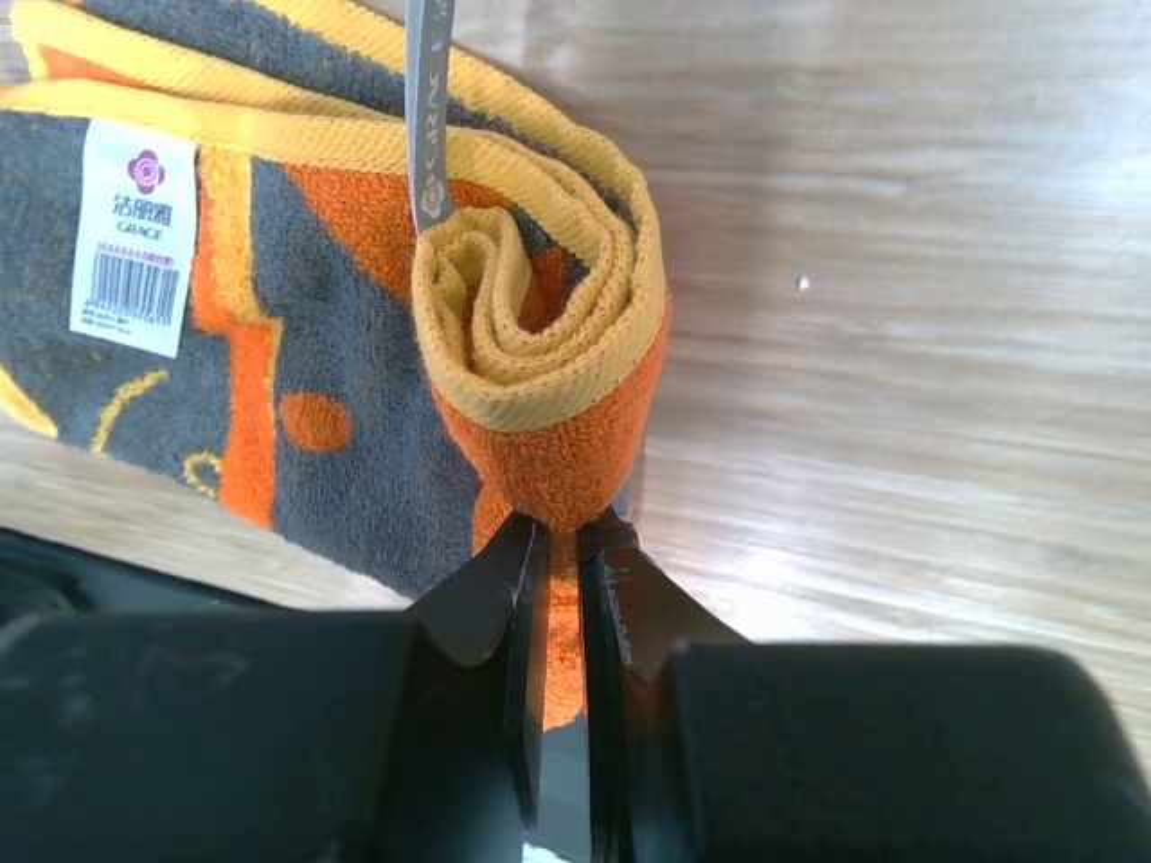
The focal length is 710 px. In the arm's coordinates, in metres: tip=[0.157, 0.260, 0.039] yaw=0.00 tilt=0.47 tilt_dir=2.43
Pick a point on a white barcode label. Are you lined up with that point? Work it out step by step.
White barcode label: at (137, 205)
Where the gripper would land: (609, 444)
Gap right in the picture ≈ -0.108 m
Gap up in the picture ≈ 0.052 m
Picture right, in the arm's axes = (cos(yaw), sin(yaw)) = (cos(0.00), sin(0.00)) = (1.000, 0.000)
Picture up, in the arm's axes = (-sin(yaw), cos(yaw)) = (0.000, 1.000)
Move = gap right × picture right + gap up × picture up = -0.108 × (1.000, 0.000) + 0.052 × (0.000, 1.000) = (-0.108, 0.052) m
Goal = tip + move = (0.157, 0.260) + (-0.108, 0.052) = (0.049, 0.312) m
Length of the move = √((-0.108)² + 0.052²) = 0.120 m
Lined up (within 0.02 m)? 0.120 ≥ 0.02, so no
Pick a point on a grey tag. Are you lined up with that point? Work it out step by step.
Grey tag: at (425, 62)
Where the gripper would land: (609, 444)
Gap right in the picture ≈ -0.032 m
Gap up in the picture ≈ 0.083 m
Picture right, in the arm's axes = (cos(yaw), sin(yaw)) = (cos(0.00), sin(0.00)) = (1.000, 0.000)
Picture up, in the arm's axes = (-sin(yaw), cos(yaw)) = (0.000, 1.000)
Move = gap right × picture right + gap up × picture up = -0.032 × (1.000, 0.000) + 0.083 × (0.000, 1.000) = (-0.032, 0.083) m
Goal = tip + move = (0.157, 0.260) + (-0.032, 0.083) = (0.125, 0.343) m
Length of the move = √((-0.032)² + 0.083²) = 0.089 m
Lined up (within 0.02 m)? 0.089 ≥ 0.02, so no
